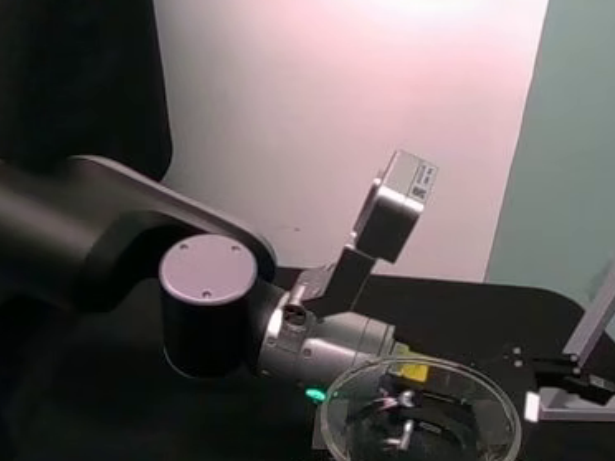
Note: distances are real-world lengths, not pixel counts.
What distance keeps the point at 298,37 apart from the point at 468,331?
0.544 m

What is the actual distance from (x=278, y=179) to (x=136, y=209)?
0.691 m

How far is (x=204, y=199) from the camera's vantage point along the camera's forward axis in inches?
44.50

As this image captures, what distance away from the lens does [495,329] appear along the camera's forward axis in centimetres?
75.4

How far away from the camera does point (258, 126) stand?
108.2 centimetres

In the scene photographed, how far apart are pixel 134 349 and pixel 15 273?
234 millimetres

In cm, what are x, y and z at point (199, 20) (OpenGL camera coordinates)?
(-16.3, 32.1, -101.2)

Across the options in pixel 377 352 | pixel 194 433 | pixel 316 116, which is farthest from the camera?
pixel 316 116

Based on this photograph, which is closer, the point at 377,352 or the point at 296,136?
the point at 377,352

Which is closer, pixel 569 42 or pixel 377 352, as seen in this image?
pixel 377 352

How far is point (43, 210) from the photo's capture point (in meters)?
0.415

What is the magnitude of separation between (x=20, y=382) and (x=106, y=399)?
0.331 metres

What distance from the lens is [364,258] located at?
0.328 metres

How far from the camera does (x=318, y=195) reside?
1134 millimetres

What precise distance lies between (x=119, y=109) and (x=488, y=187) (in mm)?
637

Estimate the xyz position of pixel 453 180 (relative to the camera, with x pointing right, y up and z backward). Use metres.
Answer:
(0.259, 0.088, -1.129)

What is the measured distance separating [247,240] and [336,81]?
2.172ft

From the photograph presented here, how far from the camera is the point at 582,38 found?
2.958 feet

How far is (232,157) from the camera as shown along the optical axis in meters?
1.103

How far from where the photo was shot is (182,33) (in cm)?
102.0

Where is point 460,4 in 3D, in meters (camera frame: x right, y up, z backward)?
(0.243, 0.360, -1.007)

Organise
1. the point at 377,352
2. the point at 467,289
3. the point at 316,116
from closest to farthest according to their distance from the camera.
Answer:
the point at 377,352 → the point at 467,289 → the point at 316,116
